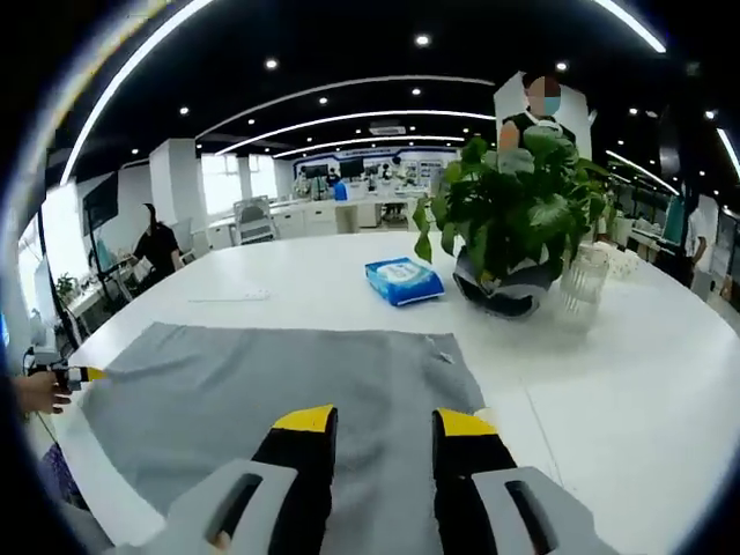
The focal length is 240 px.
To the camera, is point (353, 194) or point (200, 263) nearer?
point (200, 263)

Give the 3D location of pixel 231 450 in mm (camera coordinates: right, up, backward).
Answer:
(-153, -159, -179)

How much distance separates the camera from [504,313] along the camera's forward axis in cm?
36.5

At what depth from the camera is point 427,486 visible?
0.505 feet

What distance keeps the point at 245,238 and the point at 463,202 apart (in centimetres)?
264.4

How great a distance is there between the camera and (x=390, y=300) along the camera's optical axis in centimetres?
43.4

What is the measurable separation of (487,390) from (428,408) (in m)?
0.073

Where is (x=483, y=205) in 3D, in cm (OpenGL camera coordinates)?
(14.9, 13.1, -31.3)

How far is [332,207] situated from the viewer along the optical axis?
2508 millimetres

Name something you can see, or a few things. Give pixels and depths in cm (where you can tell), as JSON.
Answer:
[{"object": "thin white strip", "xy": [231, 296], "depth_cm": 52.8}, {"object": "blue wipes pack", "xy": [402, 279], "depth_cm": 44.9}, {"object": "potted plant", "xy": [509, 208], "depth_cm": 27.8}, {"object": "glass jar", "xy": [584, 283]}]

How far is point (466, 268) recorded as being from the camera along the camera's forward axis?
1.186 feet

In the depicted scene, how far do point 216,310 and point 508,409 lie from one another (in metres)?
0.576

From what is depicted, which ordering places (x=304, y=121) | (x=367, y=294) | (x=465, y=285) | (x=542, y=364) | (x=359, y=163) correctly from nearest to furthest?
(x=542, y=364) → (x=465, y=285) → (x=367, y=294) → (x=304, y=121) → (x=359, y=163)

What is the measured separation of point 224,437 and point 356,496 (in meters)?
0.156

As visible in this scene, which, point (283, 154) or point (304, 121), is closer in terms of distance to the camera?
point (304, 121)

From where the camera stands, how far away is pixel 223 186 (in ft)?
14.322

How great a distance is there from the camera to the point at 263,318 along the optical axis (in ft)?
1.398

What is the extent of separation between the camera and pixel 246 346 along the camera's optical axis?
346mm
